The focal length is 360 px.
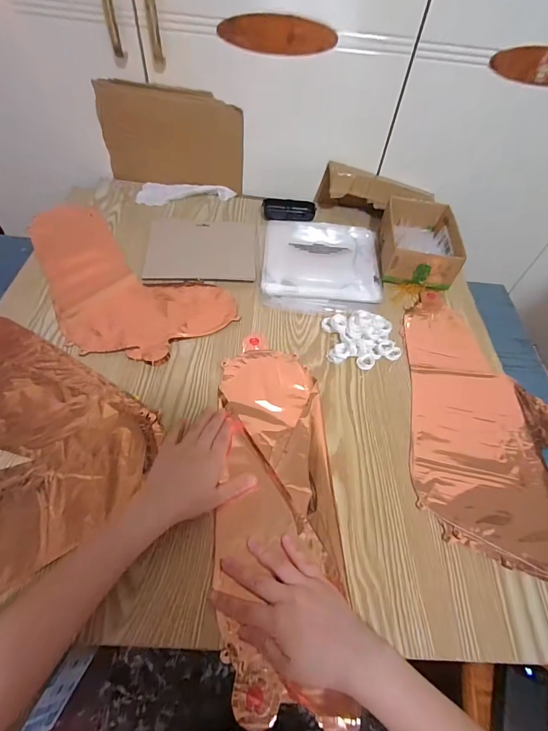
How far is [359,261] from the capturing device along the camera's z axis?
67.6 cm

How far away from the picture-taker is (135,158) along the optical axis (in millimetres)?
800

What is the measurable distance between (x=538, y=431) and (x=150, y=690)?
23.32 inches

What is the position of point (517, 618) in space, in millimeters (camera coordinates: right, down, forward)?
(252, 262, 373)

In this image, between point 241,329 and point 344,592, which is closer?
point 344,592

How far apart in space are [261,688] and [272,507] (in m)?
0.155

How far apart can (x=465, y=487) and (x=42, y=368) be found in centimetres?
58.3

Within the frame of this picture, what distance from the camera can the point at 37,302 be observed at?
0.582 metres

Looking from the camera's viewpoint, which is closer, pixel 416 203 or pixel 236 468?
pixel 236 468

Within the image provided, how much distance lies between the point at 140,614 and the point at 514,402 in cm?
55.3

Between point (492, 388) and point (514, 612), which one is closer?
point (514, 612)

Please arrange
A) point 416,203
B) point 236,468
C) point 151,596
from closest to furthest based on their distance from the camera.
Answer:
point 151,596, point 236,468, point 416,203

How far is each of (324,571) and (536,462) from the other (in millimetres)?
331

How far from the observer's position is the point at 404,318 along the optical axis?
0.625m

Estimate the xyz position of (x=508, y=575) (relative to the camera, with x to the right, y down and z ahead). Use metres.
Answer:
(0.257, 0.230, 0.395)

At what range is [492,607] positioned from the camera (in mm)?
377

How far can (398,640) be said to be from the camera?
35.4cm

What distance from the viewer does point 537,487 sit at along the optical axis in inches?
18.82

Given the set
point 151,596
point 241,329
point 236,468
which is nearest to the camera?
point 151,596

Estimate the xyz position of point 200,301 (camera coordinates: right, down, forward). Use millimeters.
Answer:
(-122, -107, 600)

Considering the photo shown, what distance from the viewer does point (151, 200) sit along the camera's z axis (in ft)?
2.528

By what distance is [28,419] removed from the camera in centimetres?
45.7

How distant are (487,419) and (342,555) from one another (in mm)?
289
